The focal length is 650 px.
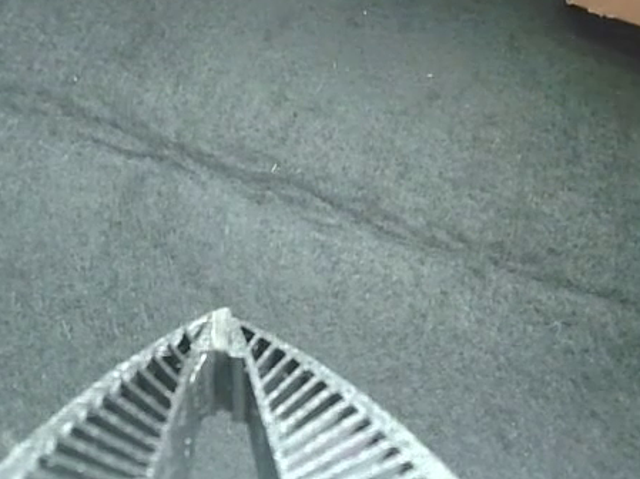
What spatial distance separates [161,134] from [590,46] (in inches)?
6.99

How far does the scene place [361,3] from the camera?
9.92 inches

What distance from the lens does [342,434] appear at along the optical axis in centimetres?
9.4

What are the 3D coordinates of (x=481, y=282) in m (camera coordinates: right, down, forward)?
(0.050, 0.014, 0.208)

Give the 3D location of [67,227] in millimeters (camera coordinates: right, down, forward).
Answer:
(-74, -4, 186)

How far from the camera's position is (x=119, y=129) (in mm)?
204

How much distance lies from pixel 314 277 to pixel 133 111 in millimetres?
81

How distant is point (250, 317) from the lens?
7.32 inches

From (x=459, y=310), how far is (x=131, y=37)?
0.470 ft

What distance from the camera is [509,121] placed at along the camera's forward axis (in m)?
0.241

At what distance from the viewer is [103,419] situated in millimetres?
91

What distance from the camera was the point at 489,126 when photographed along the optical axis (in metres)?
0.238

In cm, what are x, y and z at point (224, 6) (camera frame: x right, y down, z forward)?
(-3.5, -8.7, 23.7)

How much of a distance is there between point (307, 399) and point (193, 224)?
0.103 metres

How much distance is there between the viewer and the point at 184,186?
20.0 centimetres

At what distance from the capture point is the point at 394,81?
238 millimetres

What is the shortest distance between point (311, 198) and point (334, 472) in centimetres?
12.9

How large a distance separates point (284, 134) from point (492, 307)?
87mm
